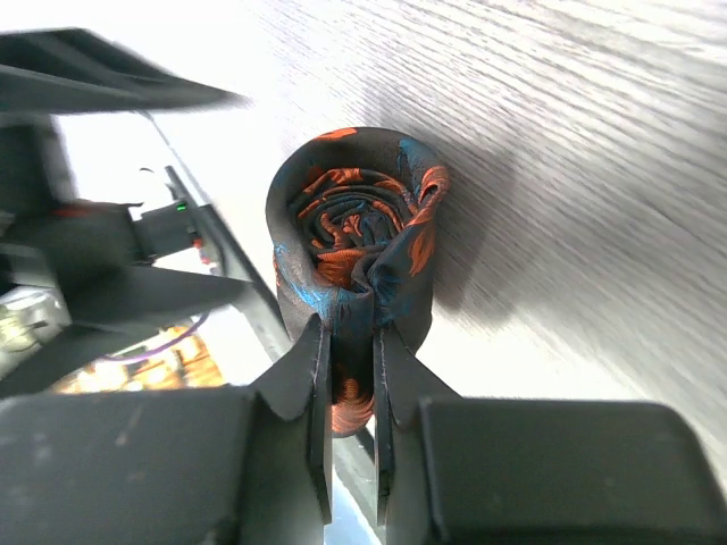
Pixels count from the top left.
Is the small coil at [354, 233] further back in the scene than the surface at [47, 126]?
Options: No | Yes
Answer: No
